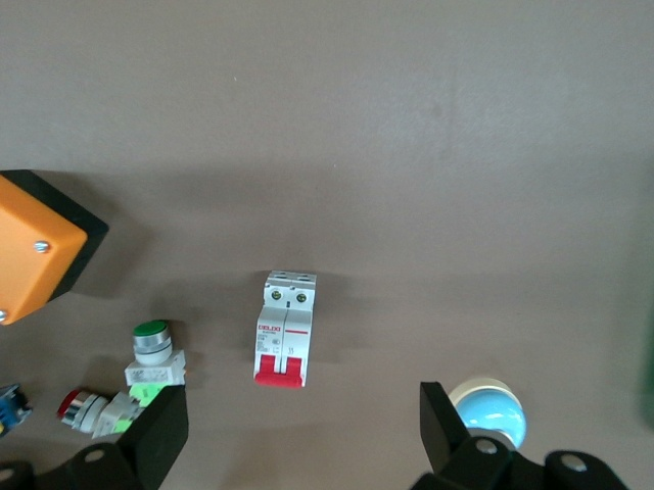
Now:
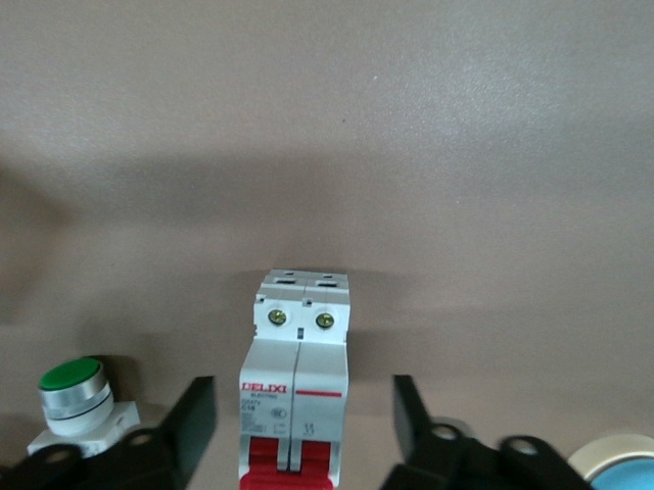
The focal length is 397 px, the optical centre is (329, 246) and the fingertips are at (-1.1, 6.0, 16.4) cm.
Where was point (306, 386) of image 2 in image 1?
[290, 328]
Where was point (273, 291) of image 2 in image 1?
[274, 281]
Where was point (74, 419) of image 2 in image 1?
[152, 354]
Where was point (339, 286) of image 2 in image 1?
[310, 280]
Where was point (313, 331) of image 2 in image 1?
[295, 303]
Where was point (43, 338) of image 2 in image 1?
[130, 307]
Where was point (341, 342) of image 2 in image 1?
[310, 309]
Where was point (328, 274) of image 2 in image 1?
[305, 274]
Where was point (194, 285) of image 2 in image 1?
[226, 278]
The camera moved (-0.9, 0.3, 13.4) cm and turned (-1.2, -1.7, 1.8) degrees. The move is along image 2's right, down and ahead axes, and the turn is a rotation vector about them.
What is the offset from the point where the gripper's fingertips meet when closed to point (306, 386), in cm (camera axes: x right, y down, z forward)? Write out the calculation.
Same point in image 1: (290, 328)
Lens distortion: small
Corrected for the turn = (290, 328) rotated by (1.2, 1.7, -1.8) degrees = (304, 320)
Disparity in y = 320 - 386 = -66 px
Pixels from centre = 320 - 246 = 74 px
Depth = (focal length · move down - pixels from centre · move ahead) / disparity = (397 · 0.3 - 74 · 13.4) / (-66) = (119.1 - 991.6) / (-66) = -872.5 / (-66) = 13.2 cm
Right of the camera = (x - centre x) · depth / focal length = (306 - 329) · 13.2 / 397 = -0.8 cm
Down from the camera = (y - centre y) · depth / focal length = (386 - 246) · 13.2 / 397 = 4.7 cm
From the fingertips = (right, down, depth) - fingertips = (-0.8, 4.7, 13.2) - (-1.1, 6.0, 16.4) = (0.3, -1.3, -3.2) cm
Would closing now pinch that exact spot? maybe
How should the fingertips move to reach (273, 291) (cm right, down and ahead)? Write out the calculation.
Same point in image 1: (274, 281)
Lens distortion: small
Corrected for the turn = (274, 281) rotated by (1.2, 1.7, -1.8) degrees = (287, 274)
Disparity in y = 274 - 291 = -17 px
Pixels from centre = 274 - 246 = 28 px
Depth = (focal length · move down - pixels from centre · move ahead) / disparity = (397 · 0.3 - 28 · 13.4) / (-17) = (119.1 - 375.2) / (-17) = -256.1 / (-17) = 15.1 cm
Right of the camera = (x - centre x) · depth / focal length = (273 - 329) · 15.1 / 397 = -2.1 cm
Down from the camera = (y - centre y) · depth / focal length = (291 - 246) · 15.1 / 397 = 1.7 cm
From the fingertips = (right, down, depth) - fingertips = (-2.1, 1.7, 15.1) - (-1.1, 6.0, 16.4) = (-1.0, -4.3, -1.3) cm
Would closing now pinch that exact spot? no
